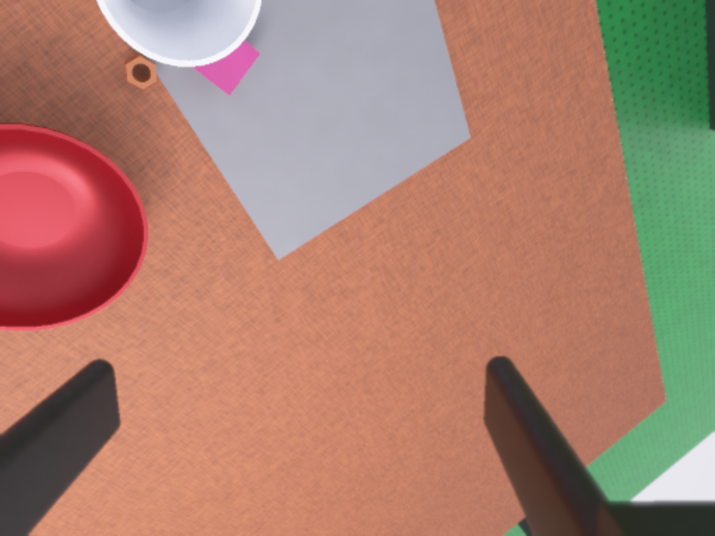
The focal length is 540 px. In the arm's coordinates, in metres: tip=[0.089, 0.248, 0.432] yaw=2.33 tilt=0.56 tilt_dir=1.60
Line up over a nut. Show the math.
Nut: at (147, 78)
Spot straight below the gripper: (135, 74)
Gap right in the image: about 0.007 m
Gap up in the image: about -0.003 m
Image right, in the arm's axes = (cos(yaw), sin(yaw)) = (cos(2.33), sin(2.33)) = (-0.688, 0.725)
Image up, in the arm's axes = (-sin(yaw), cos(yaw)) = (-0.725, -0.688)
Move = gap right * image right + gap up * image up = 0.007 * (-0.688, 0.725) + (-0.003) * (-0.725, -0.688) = (-0.003, 0.007) m
New position = tip + move = (0.089, 0.248) + (-0.003, 0.007) = (0.086, 0.255) m
Length of the move = sqrt((-0.003)^2 + 0.007^2) = 0.008 m
Lined up to begin with (within 0.02 m)? 0.008 < 0.02, so yes
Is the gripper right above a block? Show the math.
Block: at (229, 67)
Spot straight below the gripper: (135, 74)
Gap right in the image: about 0.063 m
Gap up in the image: about 0.002 m
Image right, in the arm's axes = (cos(yaw), sin(yaw)) = (cos(2.33), sin(2.33)) = (-0.688, 0.725)
Image up, in the arm's axes = (-sin(yaw), cos(yaw)) = (-0.725, -0.688)
Move = gap right * image right + gap up * image up = 0.063 * (-0.688, 0.725) + 0.002 * (-0.725, -0.688) = (-0.045, 0.044) m
New position = tip + move = (0.089, 0.248) + (-0.045, 0.044) = (0.044, 0.292) m
Length of the move = sqrt((-0.045)^2 + 0.044^2) = 0.063 m
Lined up (within 0.02 m)? 0.063 >= 0.02, so no
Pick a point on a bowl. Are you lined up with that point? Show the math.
Bowl: at (63, 229)
Spot straight below the gripper: (135, 74)
Gap right in the image: about -0.076 m
Gap up in the image: about -0.105 m
Image right, in the arm's axes = (cos(yaw), sin(yaw)) = (cos(2.33), sin(2.33)) = (-0.688, 0.725)
Image up, in the arm's axes = (-sin(yaw), cos(yaw)) = (-0.725, -0.688)
Move = gap right * image right + gap up * image up = -0.076 * (-0.688, 0.725) + (-0.105) * (-0.725, -0.688) = (0.128, 0.017) m
New position = tip + move = (0.089, 0.248) + (0.128, 0.017) = (0.217, 0.265) m
Length of the move = sqrt(0.128^2 + 0.017^2) = 0.129 m
Lined up (within 0.02 m)? 0.129 >= 0.02, so no
